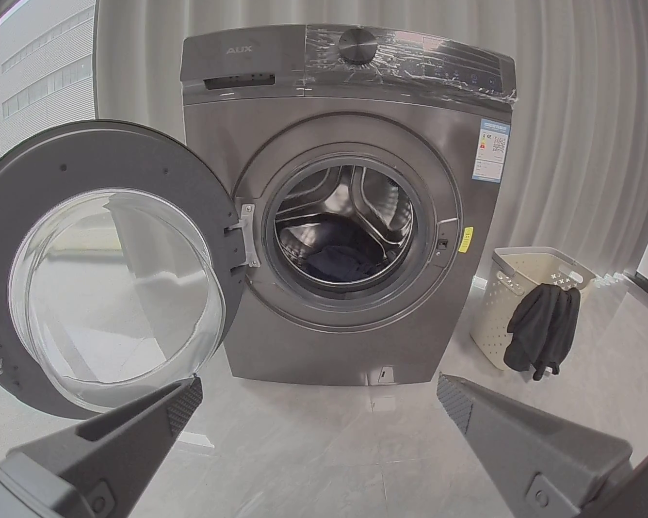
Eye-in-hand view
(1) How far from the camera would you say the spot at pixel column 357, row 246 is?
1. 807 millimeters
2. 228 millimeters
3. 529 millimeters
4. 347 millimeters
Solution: 1.
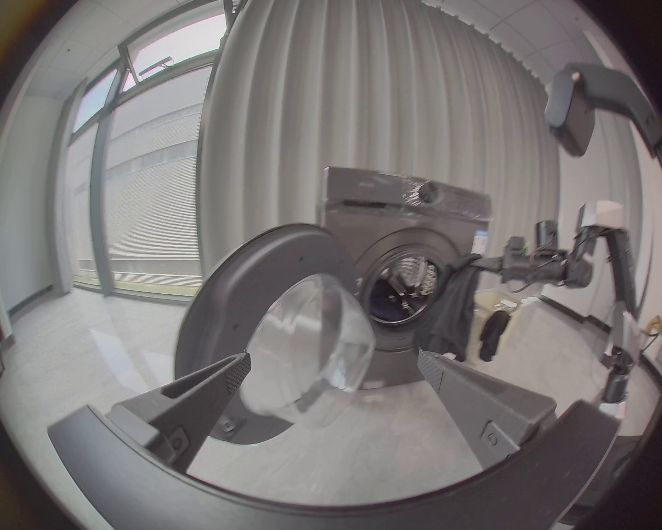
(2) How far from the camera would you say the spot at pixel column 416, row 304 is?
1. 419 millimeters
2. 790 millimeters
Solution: 2.
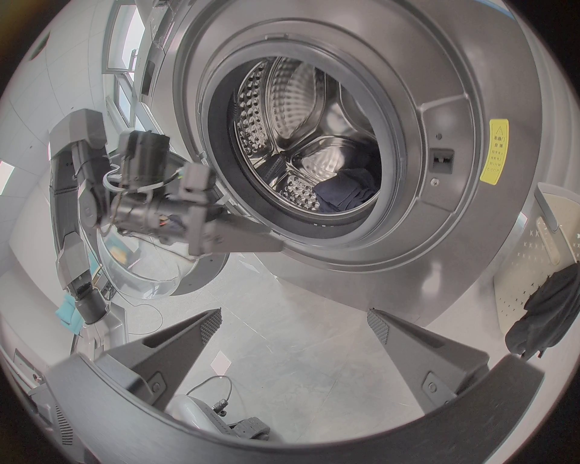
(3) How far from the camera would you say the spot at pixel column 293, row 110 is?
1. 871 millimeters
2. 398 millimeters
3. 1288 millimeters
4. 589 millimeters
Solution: 2.
